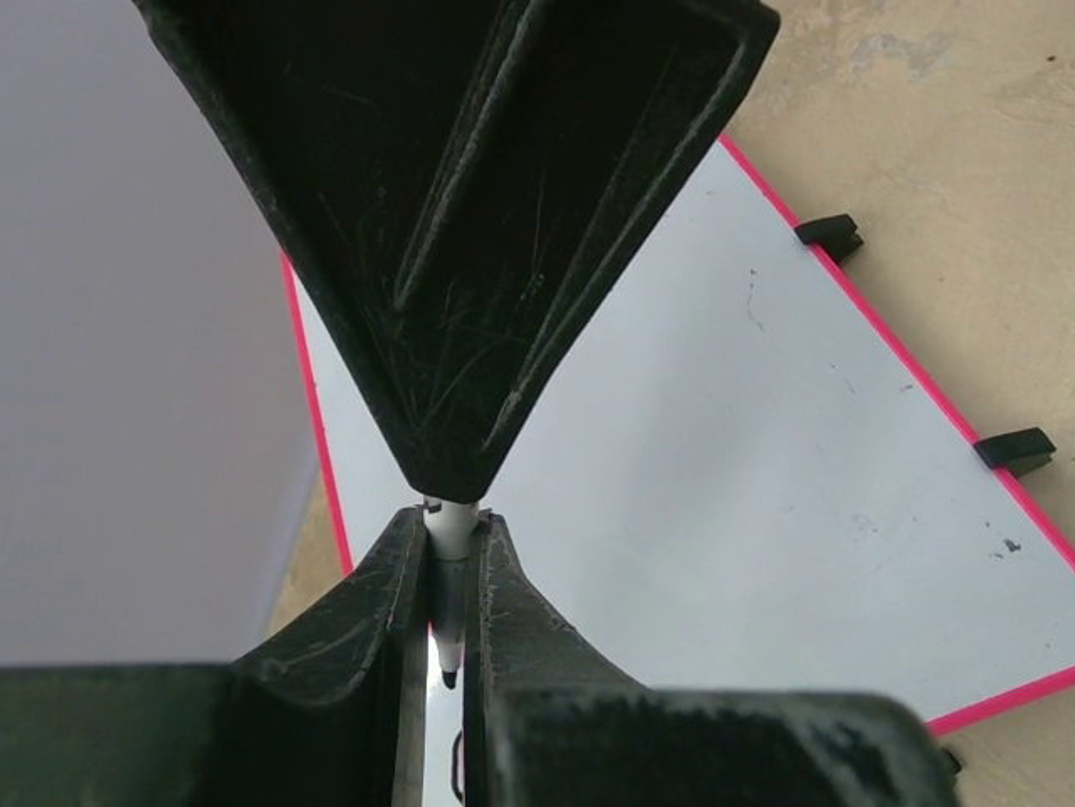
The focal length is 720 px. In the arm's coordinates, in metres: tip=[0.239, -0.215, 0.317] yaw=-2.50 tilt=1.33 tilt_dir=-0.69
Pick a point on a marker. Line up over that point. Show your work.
Marker: at (452, 520)
Where the gripper would land: (835, 619)
Offset right in the image ≈ 0.016 m (measured in the arm's xy plane; from this camera angle, the point appears left of the landing spot)
Offset up in the image ≈ -0.004 m
Image right, in the arm's axes = (cos(yaw), sin(yaw)) = (cos(-2.50), sin(-2.50)) = (-0.801, -0.598)
Image up, in the arm's axes = (-sin(yaw), cos(yaw)) = (0.598, -0.801)
Move = offset right * image right + offset up * image up = 0.016 * (-0.801, -0.598) + (-0.004) * (0.598, -0.801) = (-0.015, -0.006) m
Target = tip + move = (0.239, -0.215) + (-0.015, -0.006) = (0.224, -0.221) m
Distance to move = sqrt((-0.015)^2 + (-0.006)^2) = 0.016 m
Lined up already (within 0.02 m)? 0.016 < 0.02, so yes
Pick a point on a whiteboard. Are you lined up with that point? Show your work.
Whiteboard: at (775, 533)
Where the gripper would land: (835, 619)
Offset right in the image ≈ -0.020 m
Offset up in the image ≈ 0.039 m
Image right, in the arm's axes = (cos(yaw), sin(yaw)) = (cos(-2.50), sin(-2.50)) = (-0.801, -0.598)
Image up, in the arm's axes = (-sin(yaw), cos(yaw)) = (0.598, -0.801)
Move = offset right * image right + offset up * image up = -0.020 * (-0.801, -0.598) + 0.039 * (0.598, -0.801) = (0.039, -0.019) m
Target = tip + move = (0.239, -0.215) + (0.039, -0.019) = (0.278, -0.234) m
Distance to move = sqrt(0.039^2 + (-0.019)^2) = 0.043 m
Lined up (within 0.02 m)? 0.043 >= 0.02, so no
